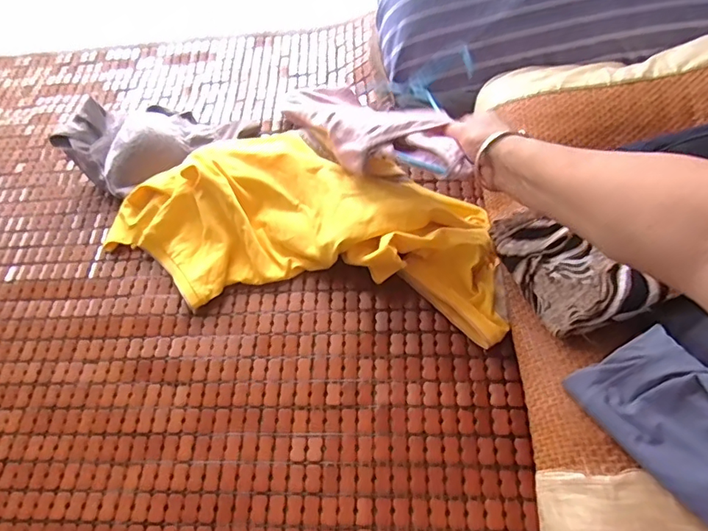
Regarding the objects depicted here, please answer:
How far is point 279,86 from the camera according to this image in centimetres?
87.2

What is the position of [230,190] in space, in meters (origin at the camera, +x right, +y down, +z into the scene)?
(-0.161, -0.097, 0.657)

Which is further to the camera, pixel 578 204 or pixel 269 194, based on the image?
pixel 269 194

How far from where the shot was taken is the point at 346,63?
86.5 cm

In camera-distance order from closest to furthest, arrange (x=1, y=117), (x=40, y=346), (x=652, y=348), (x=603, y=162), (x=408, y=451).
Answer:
(x=603, y=162) → (x=652, y=348) → (x=408, y=451) → (x=40, y=346) → (x=1, y=117)

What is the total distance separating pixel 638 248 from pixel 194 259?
49.1cm

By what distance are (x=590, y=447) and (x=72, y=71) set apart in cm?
101.0

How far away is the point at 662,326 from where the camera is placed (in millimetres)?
498

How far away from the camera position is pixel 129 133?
720 mm

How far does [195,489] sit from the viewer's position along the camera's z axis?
52.2 cm

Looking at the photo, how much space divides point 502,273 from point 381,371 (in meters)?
0.181

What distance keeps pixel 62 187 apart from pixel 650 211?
2.522 feet

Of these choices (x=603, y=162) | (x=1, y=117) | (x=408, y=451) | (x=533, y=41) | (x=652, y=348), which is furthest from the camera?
(x=1, y=117)

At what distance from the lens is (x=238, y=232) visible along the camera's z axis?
65.2 cm

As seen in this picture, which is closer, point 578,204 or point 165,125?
point 578,204

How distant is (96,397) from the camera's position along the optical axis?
0.577m

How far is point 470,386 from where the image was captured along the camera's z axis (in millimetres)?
575

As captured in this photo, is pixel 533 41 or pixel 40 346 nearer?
pixel 40 346

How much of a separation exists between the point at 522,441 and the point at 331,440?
0.196 metres

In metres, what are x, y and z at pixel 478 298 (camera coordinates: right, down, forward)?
(0.143, 0.038, 0.608)

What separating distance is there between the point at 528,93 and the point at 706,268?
16.42 inches

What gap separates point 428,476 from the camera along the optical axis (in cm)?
52.7

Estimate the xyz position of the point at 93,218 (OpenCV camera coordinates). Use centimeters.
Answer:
(-38.4, -6.9, 72.9)
